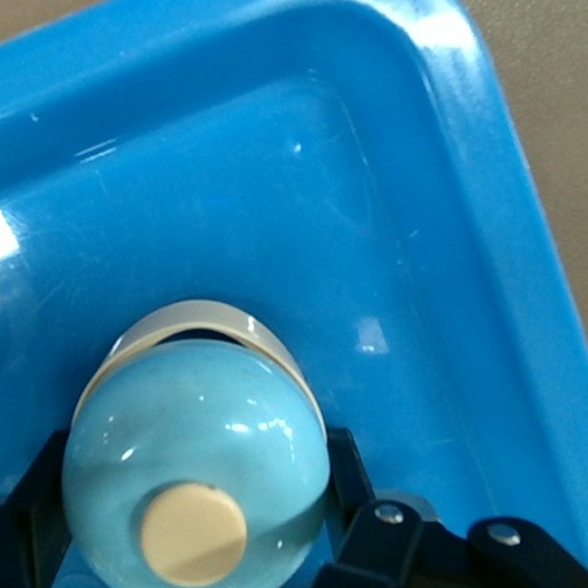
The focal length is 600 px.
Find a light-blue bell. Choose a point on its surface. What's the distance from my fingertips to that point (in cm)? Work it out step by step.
Where the fingertips would meet: pixel (200, 454), depth ≈ 16.4 cm
Light-blue bell: pixel (204, 422), depth ≈ 11.1 cm
Ahead = object depth - fingertip depth = 11.1 - 16.4 = -5.3 cm
Right of the fingertips ≈ 0.4 cm
Down from the fingertips ≈ -2.5 cm
Total distance = sqrt(ahead^2 + right^2 + down^2) = sqrt((-5.3)^2 + 0.4^2 + (-2.5)^2) = 5.9 cm
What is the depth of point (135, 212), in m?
0.151
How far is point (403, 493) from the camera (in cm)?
15.7
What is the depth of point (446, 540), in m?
0.111
